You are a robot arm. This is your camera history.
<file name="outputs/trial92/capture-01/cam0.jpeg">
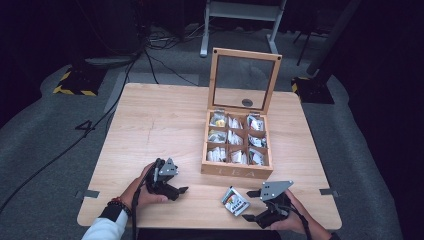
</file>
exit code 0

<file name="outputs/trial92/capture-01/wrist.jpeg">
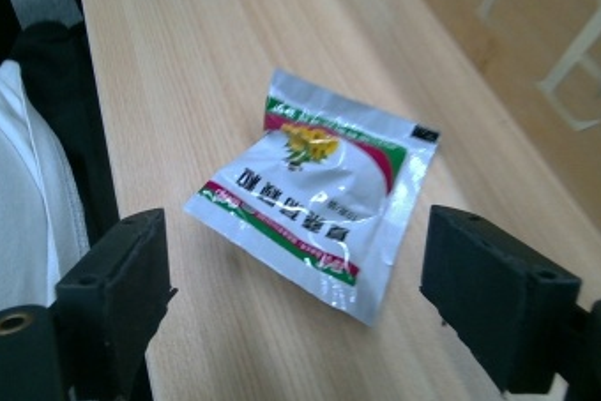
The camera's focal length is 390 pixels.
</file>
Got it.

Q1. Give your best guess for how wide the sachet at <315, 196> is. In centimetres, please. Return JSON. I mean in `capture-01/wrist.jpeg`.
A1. {"value_cm": 6.6}

